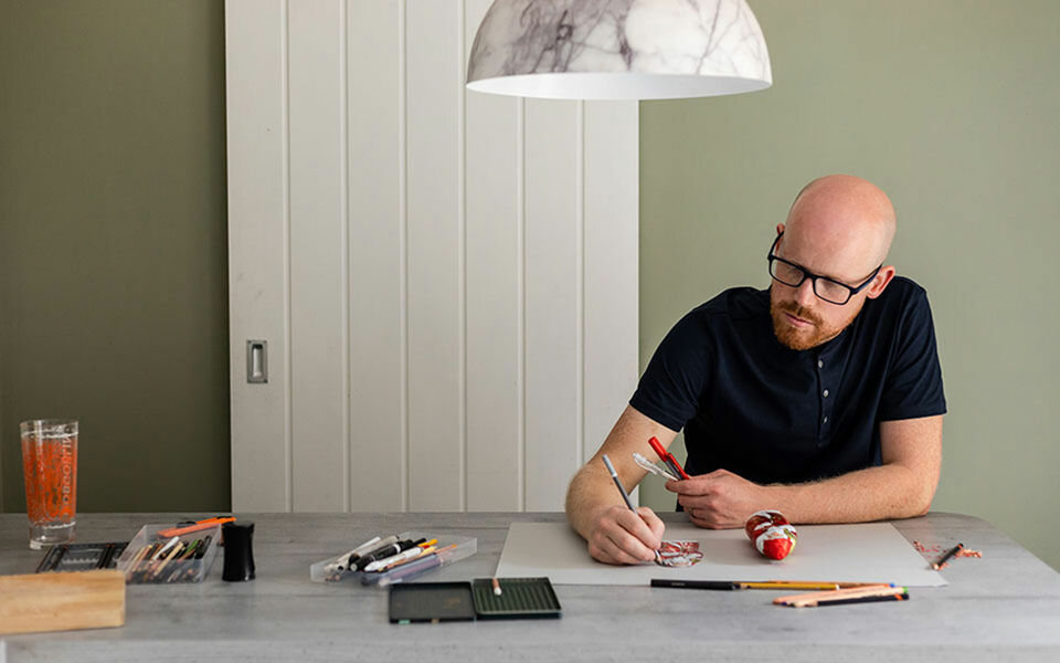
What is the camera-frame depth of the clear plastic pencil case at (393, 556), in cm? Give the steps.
Opposite edges: (310, 570), (477, 548)
Real size across the line of sight ≈ 24.8 cm
Apparent size = √((477 − 310)² + (570 − 548)²) = 168 px
Focal length ≈ 1060 px
Distance from the camera = focal length × real size ÷ apparent size = 1060 × 24.8 ÷ 168 = 156.5 cm
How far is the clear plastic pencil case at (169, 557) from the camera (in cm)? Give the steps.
Opposite edges: (121, 554), (217, 554)
Real size across the line of sight ≈ 14.3 cm
Apparent size = 217 − 121 = 96 px
Distance from the camera = focal length × real size ÷ apparent size = 1060 × 14.3 ÷ 96 = 157.9 cm
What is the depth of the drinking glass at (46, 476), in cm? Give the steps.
Opposite edges: (48, 419), (56, 545)
Real size across the line of sight ≈ 19.9 cm
Apparent size = √((56 − 48)² + (545 − 419)²) = 126 px
Distance from the camera = focal length × real size ÷ apparent size = 1060 × 19.9 ÷ 126 = 167.4 cm
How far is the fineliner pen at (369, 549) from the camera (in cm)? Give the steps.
Opposite edges: (337, 569), (395, 535)
Real size across the line of sight ≈ 10.1 cm
Apparent size = √((395 − 337)² + (569 − 535)²) = 67 px
Distance from the camera = focal length × real size ÷ apparent size = 1060 × 10.1 ÷ 67 = 159.8 cm
